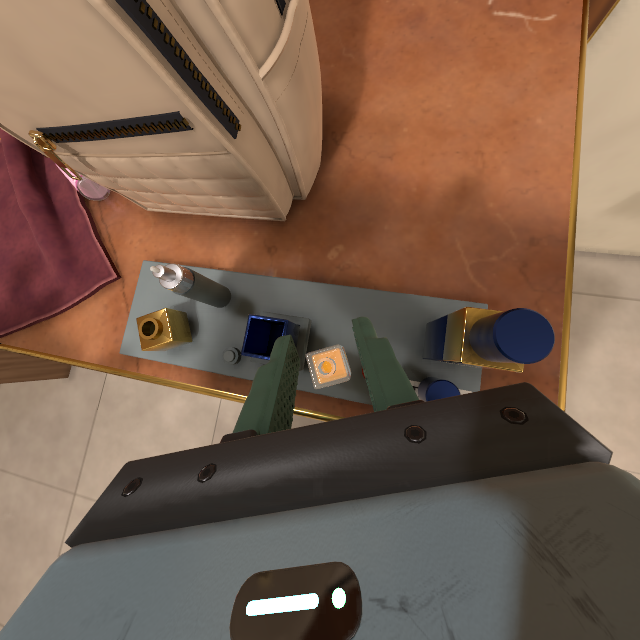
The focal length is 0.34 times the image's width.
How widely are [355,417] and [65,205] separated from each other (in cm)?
46.4

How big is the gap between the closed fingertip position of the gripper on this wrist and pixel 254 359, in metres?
0.108

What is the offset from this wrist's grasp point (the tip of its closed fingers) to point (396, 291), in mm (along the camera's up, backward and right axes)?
(42, -97, 75)

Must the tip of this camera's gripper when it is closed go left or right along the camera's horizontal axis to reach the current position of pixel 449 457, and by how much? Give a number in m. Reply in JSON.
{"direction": "right", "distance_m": 0.022}

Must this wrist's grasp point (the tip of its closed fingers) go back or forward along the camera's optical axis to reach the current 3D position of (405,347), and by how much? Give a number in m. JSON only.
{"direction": "forward", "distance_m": 0.077}

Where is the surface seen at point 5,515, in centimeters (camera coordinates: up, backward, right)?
(-91.4, -114.2, -147.1)

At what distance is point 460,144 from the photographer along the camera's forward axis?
0.852 feet

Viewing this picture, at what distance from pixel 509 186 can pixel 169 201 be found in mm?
352

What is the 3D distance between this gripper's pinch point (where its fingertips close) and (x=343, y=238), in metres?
0.153

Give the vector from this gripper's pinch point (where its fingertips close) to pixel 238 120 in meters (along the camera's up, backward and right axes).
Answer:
(0.148, -0.014, -0.058)

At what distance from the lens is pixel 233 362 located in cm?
24.4

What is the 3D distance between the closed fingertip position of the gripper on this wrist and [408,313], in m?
0.116

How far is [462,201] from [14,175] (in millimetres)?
540

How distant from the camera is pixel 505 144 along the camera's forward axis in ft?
0.829

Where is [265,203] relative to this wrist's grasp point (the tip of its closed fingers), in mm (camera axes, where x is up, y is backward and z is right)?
(125, -82, -55)

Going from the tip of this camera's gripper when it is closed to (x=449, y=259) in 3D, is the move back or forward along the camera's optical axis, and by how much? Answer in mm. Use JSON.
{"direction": "forward", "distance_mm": 93}

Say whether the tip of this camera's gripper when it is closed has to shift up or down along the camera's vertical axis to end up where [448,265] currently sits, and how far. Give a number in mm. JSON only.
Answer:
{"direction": "up", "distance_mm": 67}

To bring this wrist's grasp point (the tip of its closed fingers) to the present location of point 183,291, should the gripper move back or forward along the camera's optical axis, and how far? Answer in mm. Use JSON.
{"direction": "forward", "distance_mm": 48}

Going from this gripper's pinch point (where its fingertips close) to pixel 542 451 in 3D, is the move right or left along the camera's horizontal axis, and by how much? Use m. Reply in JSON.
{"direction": "right", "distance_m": 0.037}

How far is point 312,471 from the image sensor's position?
5.3 cm
